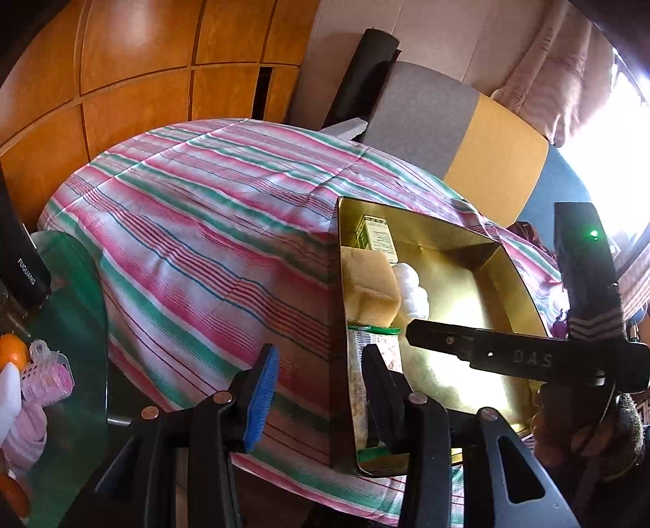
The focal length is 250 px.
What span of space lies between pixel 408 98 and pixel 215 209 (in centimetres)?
92.4

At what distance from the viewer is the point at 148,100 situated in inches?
16.55

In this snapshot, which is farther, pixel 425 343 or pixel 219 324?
pixel 219 324

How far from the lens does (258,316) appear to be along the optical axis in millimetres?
210

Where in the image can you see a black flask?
[24,264]

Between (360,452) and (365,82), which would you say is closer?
(360,452)

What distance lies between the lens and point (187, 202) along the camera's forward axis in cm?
28.6

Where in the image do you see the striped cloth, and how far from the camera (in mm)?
[203, 223], 268 mm

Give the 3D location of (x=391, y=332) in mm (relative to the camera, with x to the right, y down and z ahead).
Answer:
(61, 41, 204)

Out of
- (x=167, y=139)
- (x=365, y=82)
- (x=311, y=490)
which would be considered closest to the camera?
(x=311, y=490)

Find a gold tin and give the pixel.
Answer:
[467, 252]

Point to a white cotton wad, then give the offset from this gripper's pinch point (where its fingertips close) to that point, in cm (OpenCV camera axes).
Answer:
(412,288), offset (8.5, -3.0, 8.7)

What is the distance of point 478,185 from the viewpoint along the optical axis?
2.642 ft

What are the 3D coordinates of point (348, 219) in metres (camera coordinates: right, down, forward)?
(0.035, -0.077, 0.292)

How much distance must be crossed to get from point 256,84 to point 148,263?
1.005 meters

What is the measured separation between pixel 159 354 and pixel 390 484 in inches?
8.18

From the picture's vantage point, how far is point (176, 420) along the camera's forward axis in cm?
6.1

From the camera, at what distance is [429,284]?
0.287 metres

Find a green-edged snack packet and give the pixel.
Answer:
(358,390)

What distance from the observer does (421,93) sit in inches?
28.12

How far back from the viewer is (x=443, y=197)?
476mm

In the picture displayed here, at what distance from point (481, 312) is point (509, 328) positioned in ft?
0.195

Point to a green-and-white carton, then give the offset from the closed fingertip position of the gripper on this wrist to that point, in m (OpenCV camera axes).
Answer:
[376,240], offset (0.062, -0.082, 0.135)
